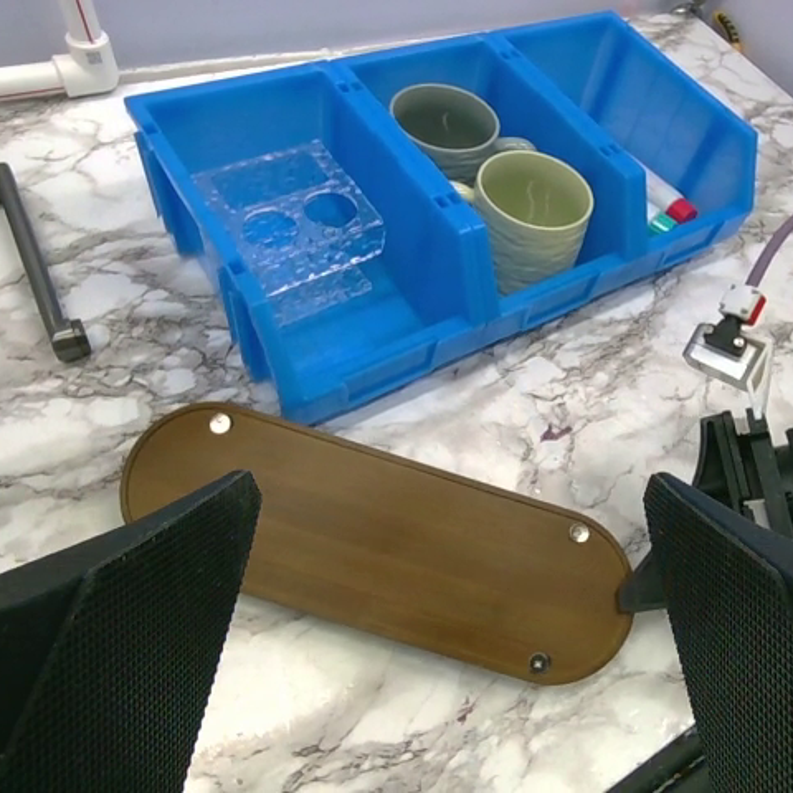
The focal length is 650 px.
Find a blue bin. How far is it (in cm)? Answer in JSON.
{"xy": [230, 147], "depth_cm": 48.1}
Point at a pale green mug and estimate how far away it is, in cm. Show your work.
Position in the image: (534, 202)
Opposite edges: (507, 153), (558, 271)
Size in pixels = sqrt((558 - 507)**2 + (271 - 153)**2) = 129 px
Physical size ~ 10.4 cm
Depth = focal length * physical size / size in pixels = 650 * 10.4 / 129 = 52.4 cm
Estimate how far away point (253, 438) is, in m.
0.38
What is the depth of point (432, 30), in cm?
76.2
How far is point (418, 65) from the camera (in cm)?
53.3
